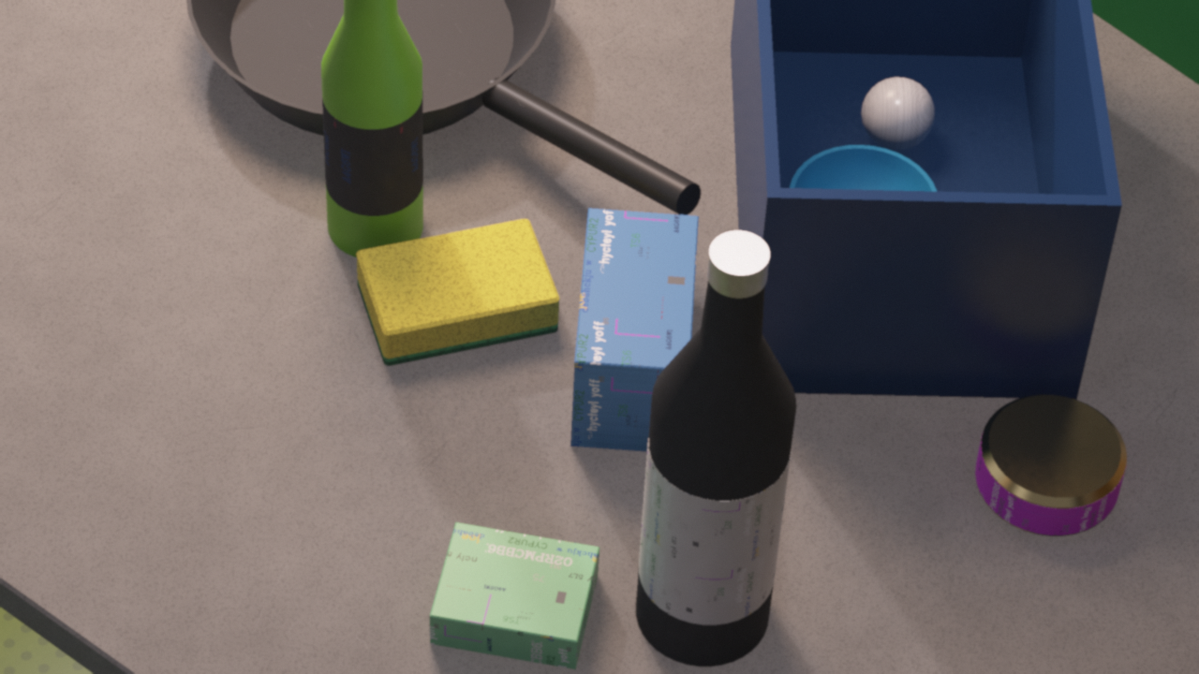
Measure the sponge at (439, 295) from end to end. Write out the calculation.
Real span: about 11.3 cm
Edge pixels: (365, 310), (549, 273)
Apparent span = sqrt((549 - 365)^2 + (310 - 273)^2) = 188 px
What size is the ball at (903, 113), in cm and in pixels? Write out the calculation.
Real span: about 4.6 cm
Edge pixels: (862, 113), (934, 113)
Apparent span = 934 - 862 = 72 px
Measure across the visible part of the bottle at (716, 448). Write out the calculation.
Real span: about 7.4 cm
Edge pixels: (648, 443), (789, 454)
Apparent span = sqrt((789 - 648)^2 + (454 - 443)^2) = 141 px
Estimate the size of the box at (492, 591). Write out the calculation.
Real span: about 8.5 cm
Edge pixels: (439, 582), (589, 608)
Apparent span = sqrt((589 - 439)^2 + (608 - 582)^2) = 152 px
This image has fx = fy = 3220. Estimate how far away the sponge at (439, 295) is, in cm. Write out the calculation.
Distance = focal length * real span / apparent span = 3220 * 11.3 / 188 = 193.5 cm
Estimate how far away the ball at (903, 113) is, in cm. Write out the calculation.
Distance = focal length * real span / apparent span = 3220 * 4.6 / 72 = 205.7 cm
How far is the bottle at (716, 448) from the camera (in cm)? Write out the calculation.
Distance = focal length * real span / apparent span = 3220 * 7.4 / 141 = 169.0 cm
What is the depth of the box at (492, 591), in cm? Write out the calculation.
Distance = focal length * real span / apparent span = 3220 * 8.5 / 152 = 180.1 cm
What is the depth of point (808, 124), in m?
2.080
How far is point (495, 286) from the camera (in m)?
1.939
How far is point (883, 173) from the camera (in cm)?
202.9
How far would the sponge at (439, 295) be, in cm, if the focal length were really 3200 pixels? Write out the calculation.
Distance = focal length * real span / apparent span = 3200 * 11.3 / 188 = 192.3 cm
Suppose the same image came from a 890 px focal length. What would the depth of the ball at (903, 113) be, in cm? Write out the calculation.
Distance = focal length * real span / apparent span = 890 * 4.6 / 72 = 56.9 cm
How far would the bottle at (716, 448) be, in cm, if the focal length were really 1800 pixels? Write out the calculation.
Distance = focal length * real span / apparent span = 1800 * 7.4 / 141 = 94.5 cm
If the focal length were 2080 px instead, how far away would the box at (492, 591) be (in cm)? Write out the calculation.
Distance = focal length * real span / apparent span = 2080 * 8.5 / 152 = 116.3 cm
